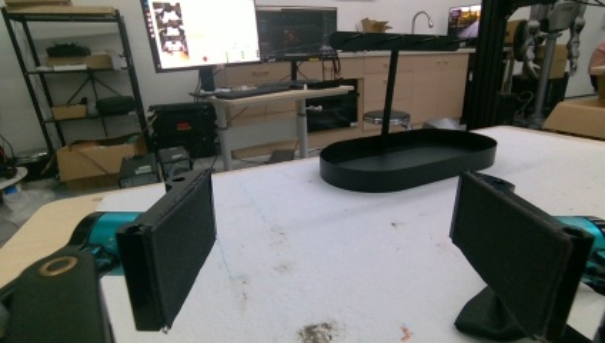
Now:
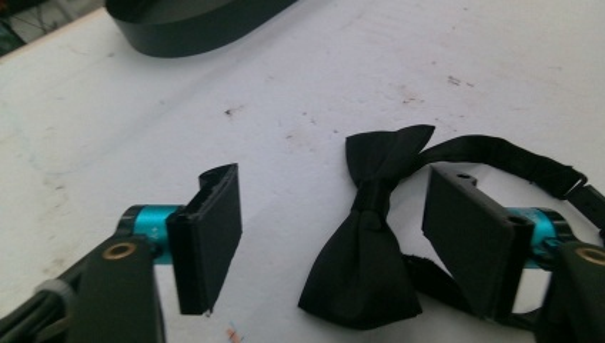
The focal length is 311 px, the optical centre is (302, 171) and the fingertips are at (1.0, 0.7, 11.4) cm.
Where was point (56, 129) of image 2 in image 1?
[277, 207]
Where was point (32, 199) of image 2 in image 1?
[264, 235]
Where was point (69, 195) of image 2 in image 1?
[287, 238]
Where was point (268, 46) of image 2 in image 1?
[419, 198]
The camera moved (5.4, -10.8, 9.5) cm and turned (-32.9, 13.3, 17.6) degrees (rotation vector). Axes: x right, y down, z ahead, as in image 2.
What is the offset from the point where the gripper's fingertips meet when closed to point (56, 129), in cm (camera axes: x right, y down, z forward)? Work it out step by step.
Same point in image 1: (277, 207)
Lens distortion: small
Corrected for the turn = (277, 207) rotated by (32.9, -13.3, -17.6) degrees = (178, 37)
Disparity in x = 178 − 56 = 122 px
Pixels from centre = 178 − 302 = -124 px
Depth = (focal length × move right − pixels from centre × move ahead) ÷ disparity = (311 × 5.4 − (-124) × 9.5) ÷ 122 = (1679.4 − (-1178)) ÷ 122 = 2857.4 ÷ 122 = 23.4 cm
Right of the camera ≈ -18.8 cm
Down from the camera ≈ -3.2 cm
Offset = (right, down, depth) − fingertips = (-18.8, -3.2, 23.4) − (1.0, 0.7, 11.4) = (-19.8, -3.9, 12.0) cm
Would closing now pinch that exact spot? no
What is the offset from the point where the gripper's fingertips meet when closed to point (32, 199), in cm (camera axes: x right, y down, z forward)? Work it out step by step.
Same point in image 1: (264, 235)
Lens distortion: small
Corrected for the turn = (264, 235) rotated by (32.9, -13.3, -17.6) degrees = (177, 73)
Disparity in x = 177 − 32 = 145 px
Pixels from centre = 177 − 302 = -125 px
Depth = (focal length × move right − pixels from centre × move ahead) ÷ disparity = (311 × 5.4 − (-125) × 9.5) ÷ 145 = (1679.4 − (-1187.5)) ÷ 145 = 2866.9 ÷ 145 = 19.8 cm
Right of the camera ≈ -17.4 cm
Down from the camera ≈ 1.8 cm
Offset = (right, down, depth) − fingertips = (-17.4, 1.8, 19.8) − (1.0, 0.7, 11.4) = (-18.4, 1.1, 8.4) cm
Would closing now pinch that exact spot? no
